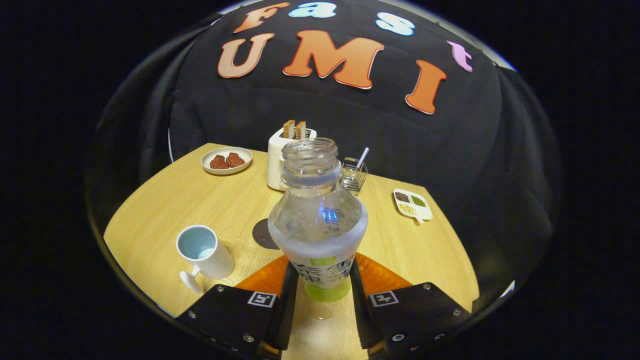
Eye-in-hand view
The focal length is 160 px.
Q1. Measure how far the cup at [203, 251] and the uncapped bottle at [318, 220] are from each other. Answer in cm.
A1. 28.9 cm.

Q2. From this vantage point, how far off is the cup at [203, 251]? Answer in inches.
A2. 8.6 in.

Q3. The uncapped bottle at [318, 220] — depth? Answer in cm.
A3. 8.0 cm.

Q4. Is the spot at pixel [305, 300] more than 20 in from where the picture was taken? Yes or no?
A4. No.

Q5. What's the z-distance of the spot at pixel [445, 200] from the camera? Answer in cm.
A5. 71.5 cm.

